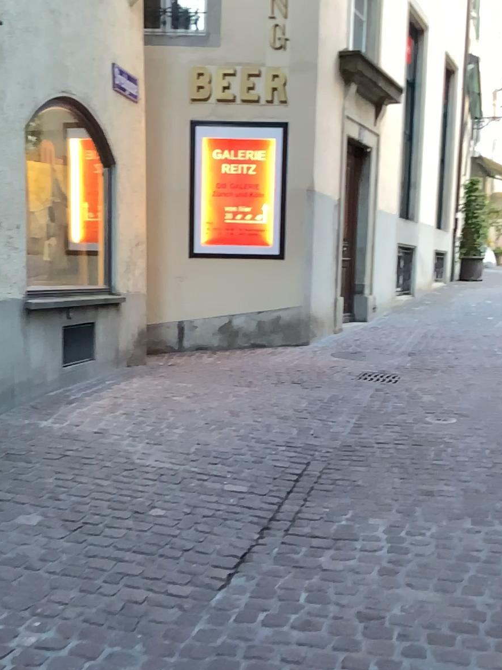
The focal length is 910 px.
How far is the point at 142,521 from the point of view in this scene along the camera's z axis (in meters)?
3.93

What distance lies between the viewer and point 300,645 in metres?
2.82

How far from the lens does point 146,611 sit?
3.05m

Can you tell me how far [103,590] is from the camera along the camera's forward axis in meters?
3.19

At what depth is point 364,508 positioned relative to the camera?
4.18 meters

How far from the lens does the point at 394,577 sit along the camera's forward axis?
11.1 ft

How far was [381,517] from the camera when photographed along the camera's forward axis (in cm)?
406

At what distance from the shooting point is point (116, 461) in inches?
188
